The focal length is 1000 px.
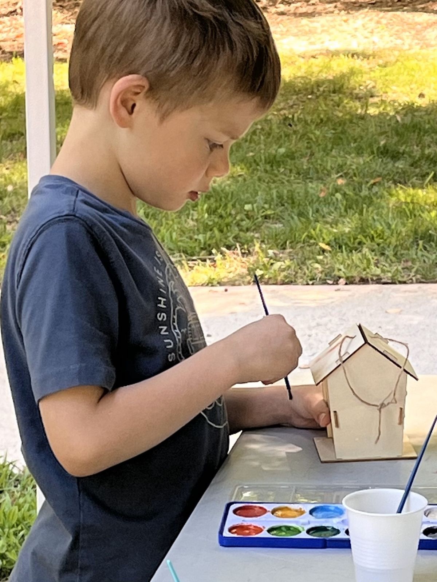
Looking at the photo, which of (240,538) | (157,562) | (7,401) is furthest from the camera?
(7,401)

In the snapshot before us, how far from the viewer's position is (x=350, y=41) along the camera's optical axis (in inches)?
177

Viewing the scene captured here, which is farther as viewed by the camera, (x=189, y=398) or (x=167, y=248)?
(x=167, y=248)

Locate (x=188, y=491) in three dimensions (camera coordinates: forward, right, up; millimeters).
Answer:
(1184, -36, -238)

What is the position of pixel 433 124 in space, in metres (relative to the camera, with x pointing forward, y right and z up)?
(4.48, 0.96, 0.74)

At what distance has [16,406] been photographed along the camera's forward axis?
45.4 inches

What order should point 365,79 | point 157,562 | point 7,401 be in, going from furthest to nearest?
point 365,79, point 7,401, point 157,562

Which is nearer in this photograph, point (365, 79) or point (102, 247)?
point (102, 247)

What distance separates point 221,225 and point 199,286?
0.33 meters

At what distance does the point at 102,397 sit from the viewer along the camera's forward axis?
1038 mm

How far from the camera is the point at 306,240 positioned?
4184 mm

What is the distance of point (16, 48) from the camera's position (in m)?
3.98

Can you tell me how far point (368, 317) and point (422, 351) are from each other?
10.6 inches

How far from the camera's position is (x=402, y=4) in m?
4.48

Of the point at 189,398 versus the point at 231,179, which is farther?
the point at 231,179

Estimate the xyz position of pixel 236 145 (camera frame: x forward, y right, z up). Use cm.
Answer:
(443, 8, 65)

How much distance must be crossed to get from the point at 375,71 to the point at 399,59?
4.8 inches

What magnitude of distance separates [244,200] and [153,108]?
3.19 m

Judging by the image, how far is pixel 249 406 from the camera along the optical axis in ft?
4.62

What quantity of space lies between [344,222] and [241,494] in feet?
10.6

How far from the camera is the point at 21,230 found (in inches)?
42.8

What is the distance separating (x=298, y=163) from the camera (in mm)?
4430

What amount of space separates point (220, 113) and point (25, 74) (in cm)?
89
